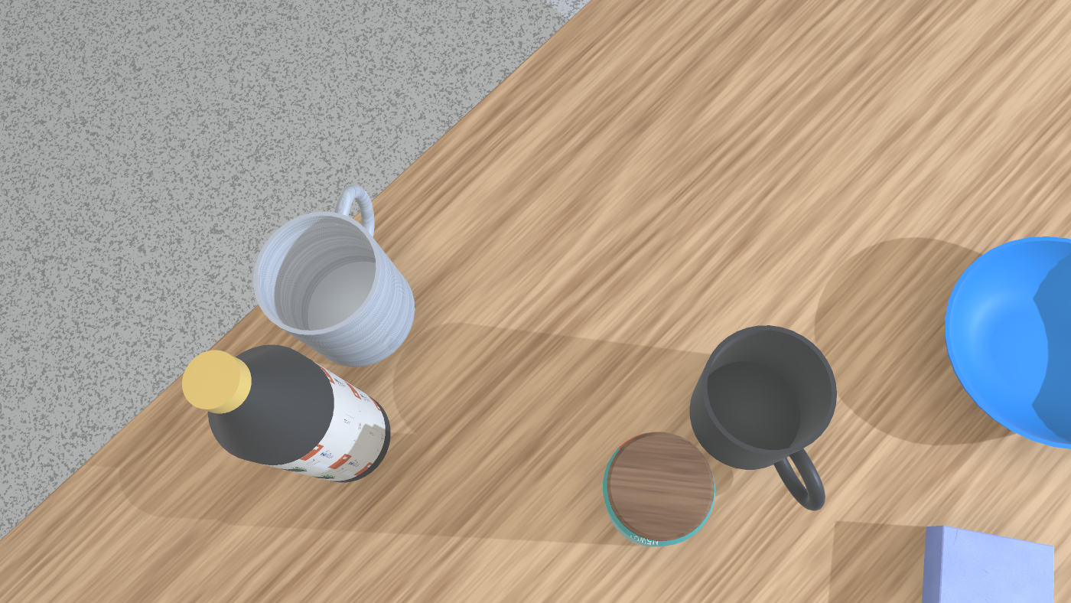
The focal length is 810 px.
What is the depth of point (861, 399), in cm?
57.3
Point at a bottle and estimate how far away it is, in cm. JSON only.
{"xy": [288, 412], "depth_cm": 44.0}
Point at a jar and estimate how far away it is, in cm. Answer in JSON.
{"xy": [658, 489], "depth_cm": 43.6}
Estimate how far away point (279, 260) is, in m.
0.568
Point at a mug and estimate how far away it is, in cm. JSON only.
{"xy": [333, 283], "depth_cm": 63.4}
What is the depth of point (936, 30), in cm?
65.3
